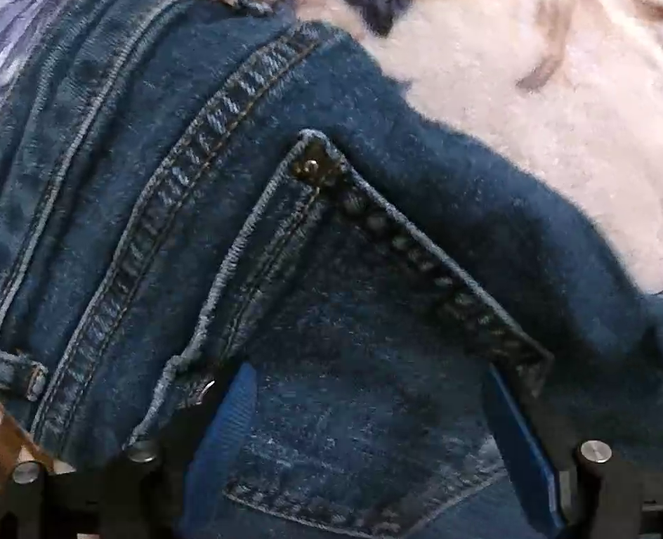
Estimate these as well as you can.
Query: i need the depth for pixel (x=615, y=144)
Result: 138 mm.
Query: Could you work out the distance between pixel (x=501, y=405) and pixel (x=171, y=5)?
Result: 143 mm.
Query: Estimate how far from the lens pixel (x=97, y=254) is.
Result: 107 mm.
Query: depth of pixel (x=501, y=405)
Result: 94 mm.
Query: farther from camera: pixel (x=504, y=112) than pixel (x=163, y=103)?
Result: Yes.
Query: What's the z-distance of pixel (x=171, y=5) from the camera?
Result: 105 mm.
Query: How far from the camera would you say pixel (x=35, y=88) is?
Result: 102 mm.
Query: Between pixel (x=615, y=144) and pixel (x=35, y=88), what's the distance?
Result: 209 mm.
